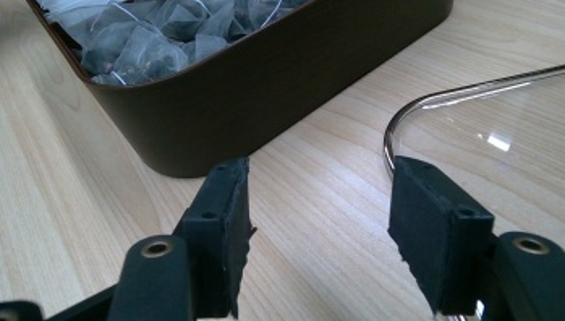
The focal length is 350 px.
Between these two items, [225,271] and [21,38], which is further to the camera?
[21,38]

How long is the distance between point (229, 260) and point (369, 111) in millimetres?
148

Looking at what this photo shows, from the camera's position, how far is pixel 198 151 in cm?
17.5

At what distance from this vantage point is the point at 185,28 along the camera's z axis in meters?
0.192

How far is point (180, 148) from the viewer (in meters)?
0.171

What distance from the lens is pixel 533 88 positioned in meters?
0.187

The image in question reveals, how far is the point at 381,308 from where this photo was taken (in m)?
0.132

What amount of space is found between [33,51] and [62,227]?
227 mm

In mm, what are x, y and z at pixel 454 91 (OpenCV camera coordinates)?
(96, -38, 193)

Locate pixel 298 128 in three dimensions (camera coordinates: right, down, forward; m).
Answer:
(0.009, -0.018, 0.200)

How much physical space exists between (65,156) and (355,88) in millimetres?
185

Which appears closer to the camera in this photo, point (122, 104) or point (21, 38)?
point (122, 104)

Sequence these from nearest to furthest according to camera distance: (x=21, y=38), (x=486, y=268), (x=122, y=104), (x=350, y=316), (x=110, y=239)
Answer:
(x=486, y=268) < (x=350, y=316) < (x=122, y=104) < (x=110, y=239) < (x=21, y=38)

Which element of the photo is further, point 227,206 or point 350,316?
point 350,316

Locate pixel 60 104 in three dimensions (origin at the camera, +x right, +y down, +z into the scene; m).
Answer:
(-0.163, -0.041, 0.261)

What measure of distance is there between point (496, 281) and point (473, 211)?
0.044 ft

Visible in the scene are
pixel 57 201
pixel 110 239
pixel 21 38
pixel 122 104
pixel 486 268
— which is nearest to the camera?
pixel 486 268

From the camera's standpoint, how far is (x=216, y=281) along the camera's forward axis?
7.3 centimetres

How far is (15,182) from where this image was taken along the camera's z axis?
0.706ft

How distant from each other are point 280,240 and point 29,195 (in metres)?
0.153

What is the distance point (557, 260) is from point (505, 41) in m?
0.204

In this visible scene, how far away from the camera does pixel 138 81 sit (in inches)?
6.52

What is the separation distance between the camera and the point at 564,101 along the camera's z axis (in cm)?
17.7
